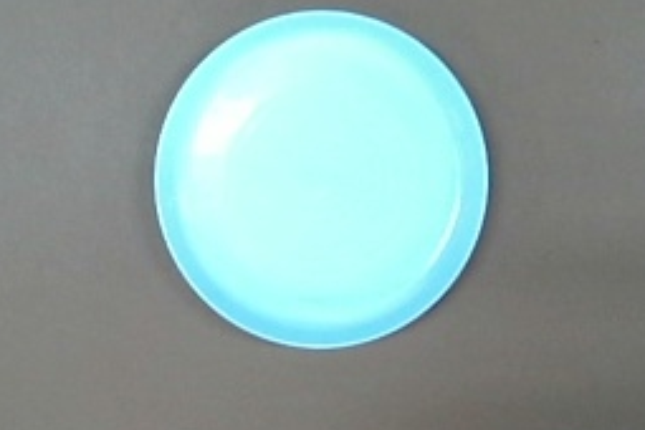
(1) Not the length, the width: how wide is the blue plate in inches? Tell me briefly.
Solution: roughly 7.3 inches
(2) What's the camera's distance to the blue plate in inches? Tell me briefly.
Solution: The depth is 21.8 inches.
